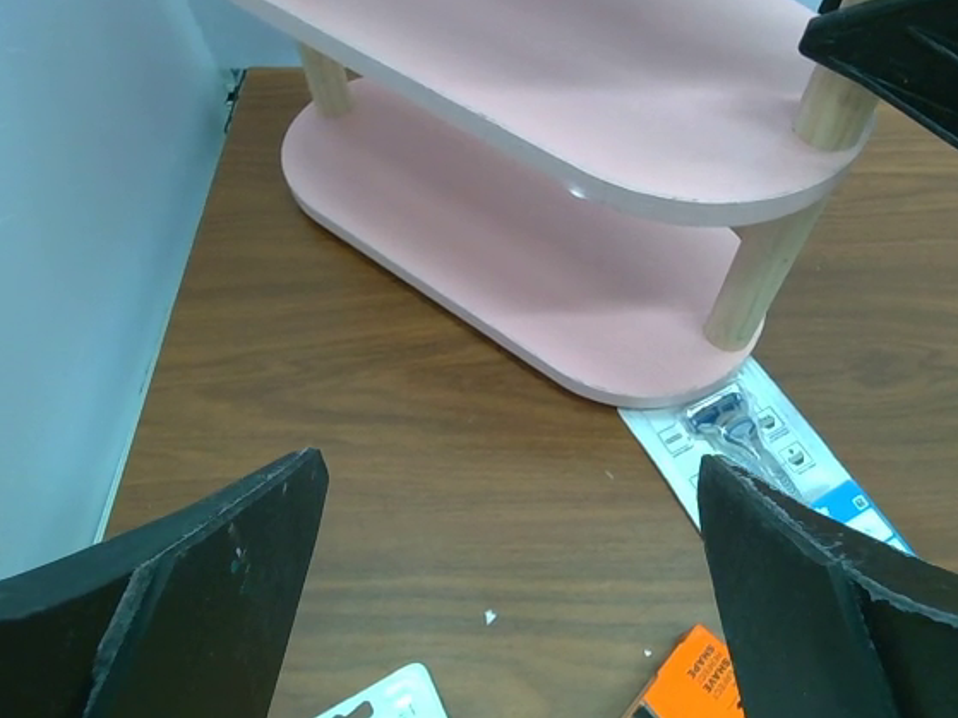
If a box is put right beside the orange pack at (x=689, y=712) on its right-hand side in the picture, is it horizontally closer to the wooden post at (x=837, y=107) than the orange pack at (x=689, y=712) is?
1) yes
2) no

1)

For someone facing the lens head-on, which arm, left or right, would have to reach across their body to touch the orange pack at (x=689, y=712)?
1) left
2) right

2)

